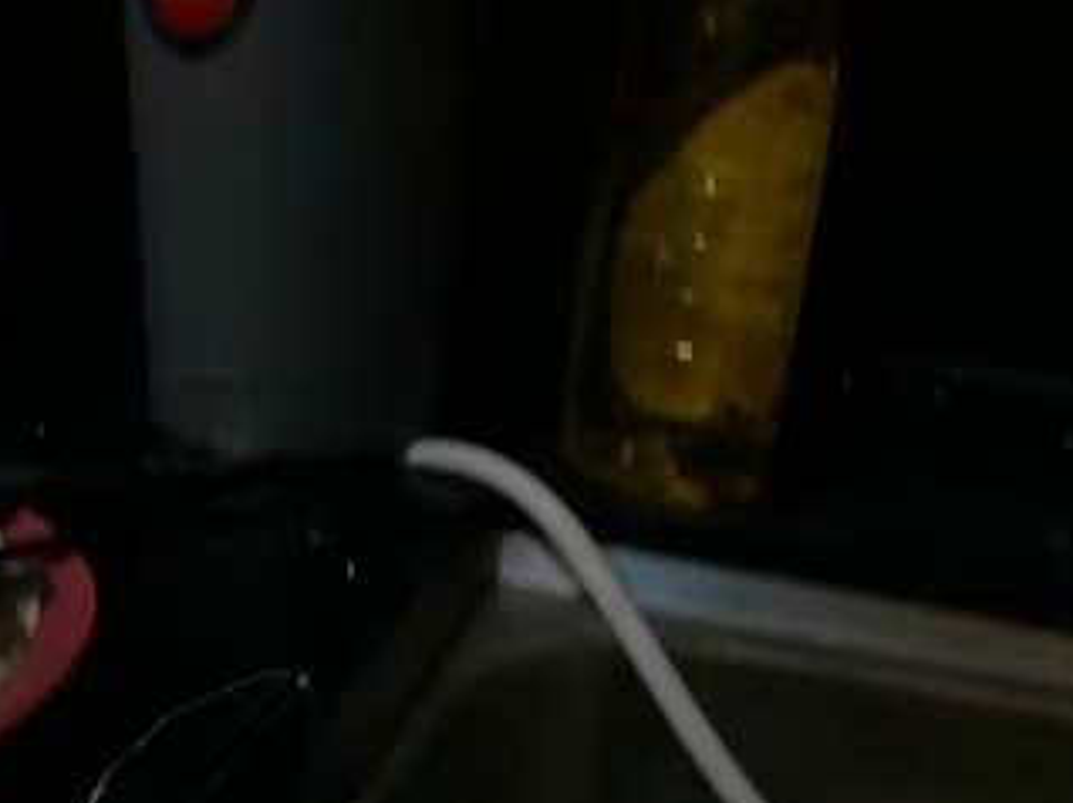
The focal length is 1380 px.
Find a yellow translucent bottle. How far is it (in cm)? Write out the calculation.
Pixel: (727, 106)
Edges: (622, 96), (828, 135)
Apparent span = √((828 − 622)² + (135 − 96)²) = 210 px
Physical span ≈ 7.7 cm
Depth = focal length × physical span / apparent span = 1380 × 7.7 / 210 = 50.6 cm
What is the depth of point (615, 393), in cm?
53.8
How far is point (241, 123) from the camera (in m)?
0.455
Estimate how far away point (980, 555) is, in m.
0.512
